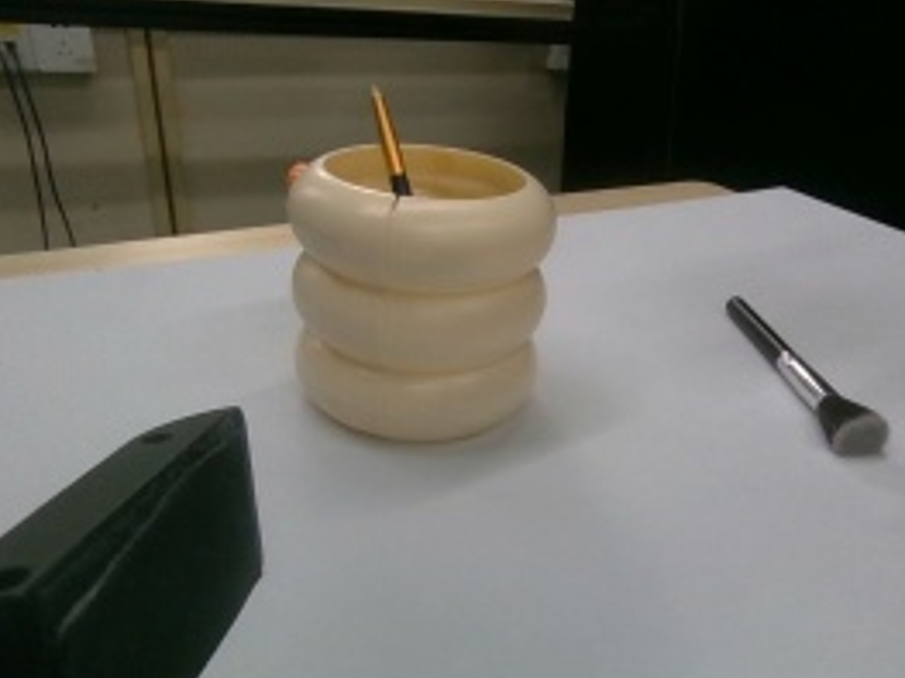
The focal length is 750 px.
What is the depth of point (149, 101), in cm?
132.9
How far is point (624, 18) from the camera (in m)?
1.41
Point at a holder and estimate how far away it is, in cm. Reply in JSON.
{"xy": [421, 290], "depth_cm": 26.4}
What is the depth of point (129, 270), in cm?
41.1
